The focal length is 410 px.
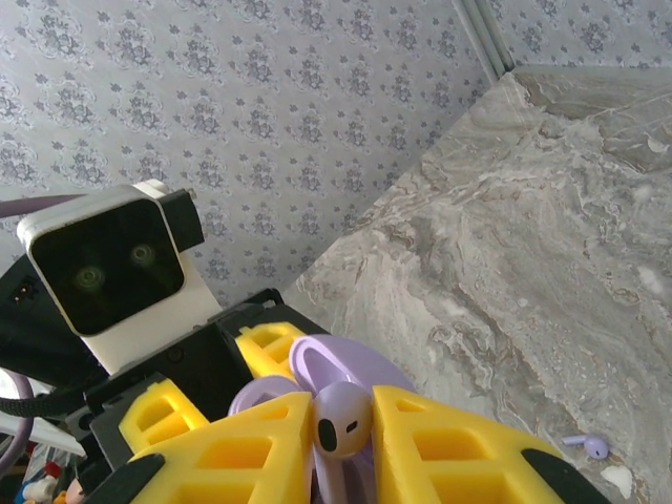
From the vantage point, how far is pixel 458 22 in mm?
730

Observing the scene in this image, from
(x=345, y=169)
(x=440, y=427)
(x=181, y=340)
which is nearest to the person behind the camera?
(x=440, y=427)

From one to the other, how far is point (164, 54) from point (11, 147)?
244 millimetres

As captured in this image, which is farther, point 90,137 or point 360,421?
point 90,137

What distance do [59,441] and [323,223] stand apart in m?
0.518

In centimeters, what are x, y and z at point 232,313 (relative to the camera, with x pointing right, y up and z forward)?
(-4.4, -2.5, 17.1)

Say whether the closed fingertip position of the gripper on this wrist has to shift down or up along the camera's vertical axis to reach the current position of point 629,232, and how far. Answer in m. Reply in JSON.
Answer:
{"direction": "up", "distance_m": 0.056}

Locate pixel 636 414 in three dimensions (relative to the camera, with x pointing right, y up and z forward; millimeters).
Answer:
(238, -129, 322)

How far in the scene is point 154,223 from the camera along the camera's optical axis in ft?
0.475

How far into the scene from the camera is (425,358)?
0.475 metres

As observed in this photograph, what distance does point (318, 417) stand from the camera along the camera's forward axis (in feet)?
0.274

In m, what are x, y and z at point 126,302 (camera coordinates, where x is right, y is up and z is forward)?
(-0.076, -0.018, 0.147)

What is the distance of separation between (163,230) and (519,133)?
1.974 feet

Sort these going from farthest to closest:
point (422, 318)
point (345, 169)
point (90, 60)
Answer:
point (345, 169) > point (90, 60) > point (422, 318)

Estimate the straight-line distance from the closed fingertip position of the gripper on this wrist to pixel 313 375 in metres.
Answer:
0.013

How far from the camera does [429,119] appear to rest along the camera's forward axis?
0.785 metres

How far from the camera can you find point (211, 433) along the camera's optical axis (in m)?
0.071

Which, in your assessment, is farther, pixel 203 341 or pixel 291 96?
pixel 291 96

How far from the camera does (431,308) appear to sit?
1.693 feet

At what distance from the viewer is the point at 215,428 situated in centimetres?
7.3

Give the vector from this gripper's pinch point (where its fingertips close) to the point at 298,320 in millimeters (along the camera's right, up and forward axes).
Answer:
(-16, 9, 63)

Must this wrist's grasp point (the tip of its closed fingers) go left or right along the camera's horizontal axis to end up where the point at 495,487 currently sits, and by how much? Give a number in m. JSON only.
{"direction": "right", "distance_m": 0.022}

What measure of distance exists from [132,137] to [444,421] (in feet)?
2.143

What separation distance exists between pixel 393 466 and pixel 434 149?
2.366 feet

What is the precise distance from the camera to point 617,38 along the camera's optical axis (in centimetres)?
56.2

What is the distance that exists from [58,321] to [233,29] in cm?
53.8
